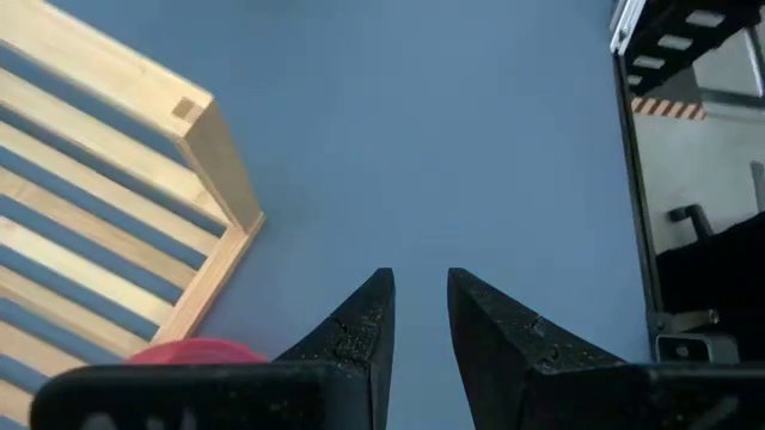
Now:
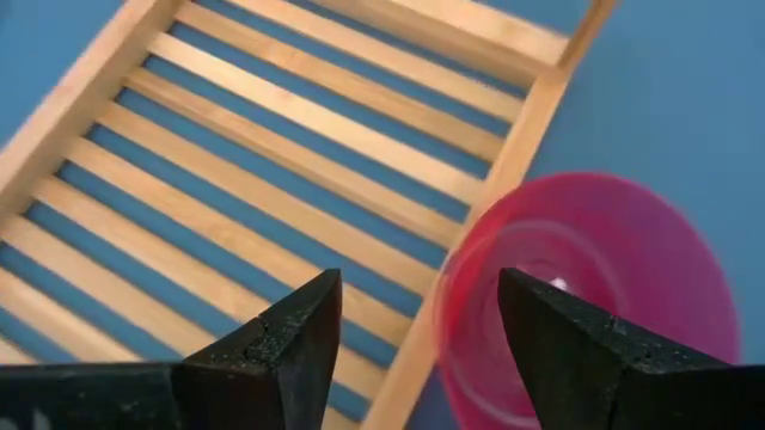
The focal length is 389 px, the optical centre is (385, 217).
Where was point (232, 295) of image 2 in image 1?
out of view
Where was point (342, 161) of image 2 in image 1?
[59, 289]
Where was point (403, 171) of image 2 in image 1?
[112, 300]
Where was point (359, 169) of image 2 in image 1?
[73, 296]
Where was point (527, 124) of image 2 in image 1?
[214, 267]
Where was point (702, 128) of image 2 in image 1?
[350, 268]
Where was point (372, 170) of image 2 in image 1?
[86, 297]
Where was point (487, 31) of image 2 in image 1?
[185, 194]
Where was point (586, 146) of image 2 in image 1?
[265, 280]
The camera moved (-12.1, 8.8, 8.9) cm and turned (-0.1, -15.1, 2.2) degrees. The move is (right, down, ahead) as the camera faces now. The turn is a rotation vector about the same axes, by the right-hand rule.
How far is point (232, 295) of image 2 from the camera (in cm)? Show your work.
In image 1: out of view, so can't triangulate
Estimated depth ≈ 20.6 cm
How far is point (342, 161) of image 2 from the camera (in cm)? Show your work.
In image 1: (59, 289)
Lens distortion: small
Corrected for the turn = (59, 289) rotated by (0.1, 15.1, -2.2) degrees = (207, 286)
Parallax in x = 207 - 342 = -135 px
Pixels from centre = 207 - 385 = -178 px
Depth = (focal length · move right - pixels from centre · move ahead) / parallax = (389 · (-12.1) - (-178) · 8.9) / (-135) = (-4706.9 - (-1584.2)) / (-135) = -3122.7 / (-135) = 23.1 cm
